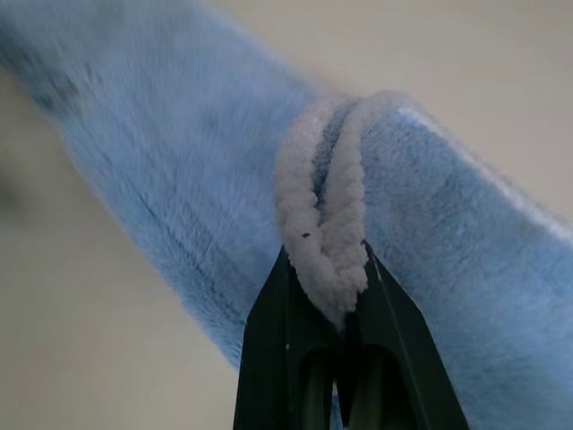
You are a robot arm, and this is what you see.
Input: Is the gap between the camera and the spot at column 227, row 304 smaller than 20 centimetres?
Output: Yes
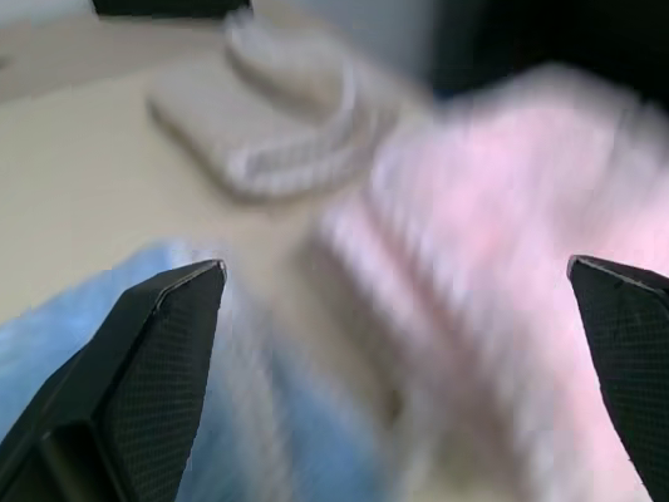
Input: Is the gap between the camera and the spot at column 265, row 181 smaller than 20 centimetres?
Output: No
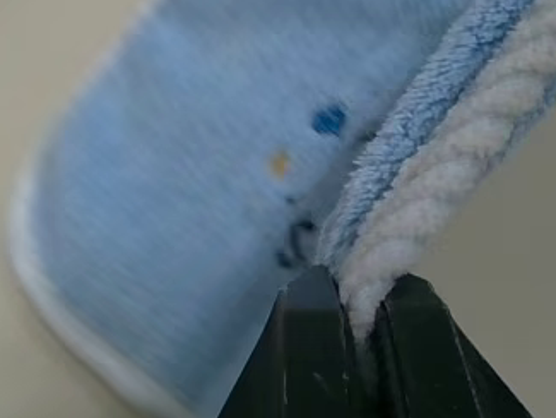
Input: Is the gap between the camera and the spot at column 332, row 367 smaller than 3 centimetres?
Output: No
